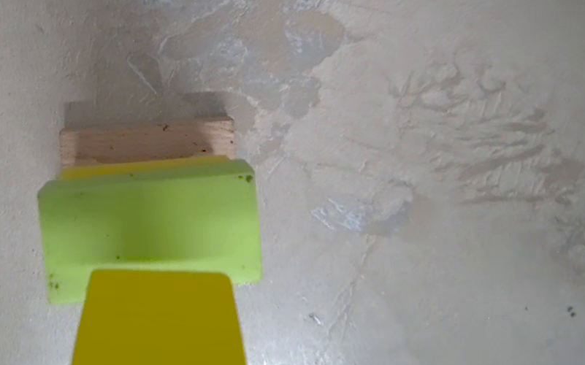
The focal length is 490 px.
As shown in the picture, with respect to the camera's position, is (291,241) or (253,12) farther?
(291,241)

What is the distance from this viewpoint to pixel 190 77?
0.703ft

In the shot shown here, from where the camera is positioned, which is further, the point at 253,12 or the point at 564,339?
the point at 564,339

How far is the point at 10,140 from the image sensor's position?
0.645 ft

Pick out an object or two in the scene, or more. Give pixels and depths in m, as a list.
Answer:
- yellow wooden block (158, 355): 0.086 m
- lime green wooden bar (151, 229): 0.132 m

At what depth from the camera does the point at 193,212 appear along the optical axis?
0.441 feet

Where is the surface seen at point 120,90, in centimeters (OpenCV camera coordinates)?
(-7.7, -3.8, 20.6)

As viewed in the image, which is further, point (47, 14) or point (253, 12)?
point (253, 12)

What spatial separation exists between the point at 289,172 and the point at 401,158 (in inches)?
2.07

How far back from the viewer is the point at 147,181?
0.428 feet

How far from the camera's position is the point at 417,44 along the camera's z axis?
0.24 m

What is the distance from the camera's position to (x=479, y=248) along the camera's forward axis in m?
0.27

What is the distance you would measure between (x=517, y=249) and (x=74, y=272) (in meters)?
0.22

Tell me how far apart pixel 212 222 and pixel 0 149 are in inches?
4.89

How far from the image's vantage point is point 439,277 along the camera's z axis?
26.8 cm

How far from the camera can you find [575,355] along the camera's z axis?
0.29 meters

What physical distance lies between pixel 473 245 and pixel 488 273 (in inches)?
0.58

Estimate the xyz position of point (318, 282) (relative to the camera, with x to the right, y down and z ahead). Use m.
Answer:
(0.008, 0.042, 0.251)
